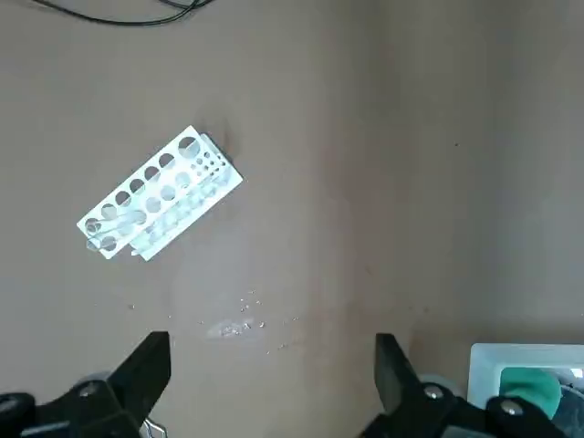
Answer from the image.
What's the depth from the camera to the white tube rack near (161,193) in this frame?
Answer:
504 mm
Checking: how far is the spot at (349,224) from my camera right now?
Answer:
611 mm
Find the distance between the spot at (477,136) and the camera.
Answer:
594 mm
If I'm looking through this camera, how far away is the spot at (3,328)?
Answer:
628 mm
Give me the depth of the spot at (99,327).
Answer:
630 mm
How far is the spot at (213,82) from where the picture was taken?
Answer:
577 mm
